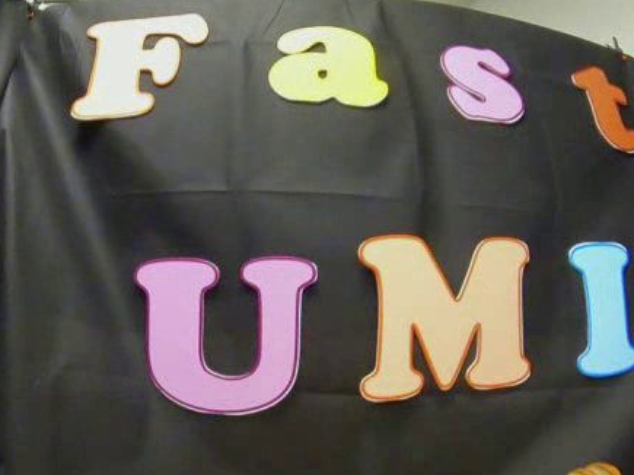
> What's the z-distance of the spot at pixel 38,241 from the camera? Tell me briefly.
Around 70.3 centimetres.
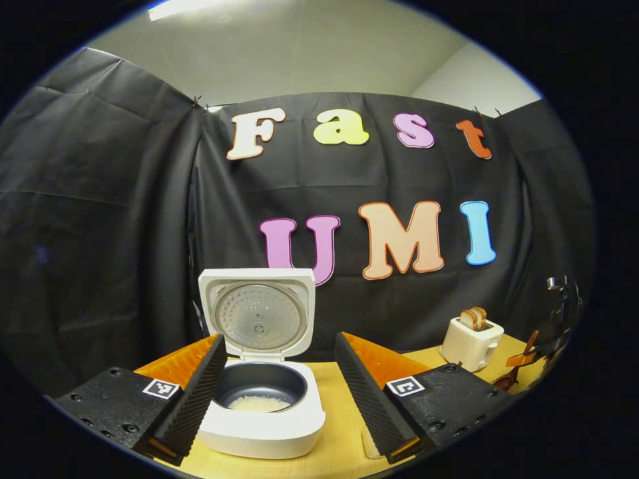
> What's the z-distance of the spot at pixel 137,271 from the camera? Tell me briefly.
Around 46.5 centimetres.
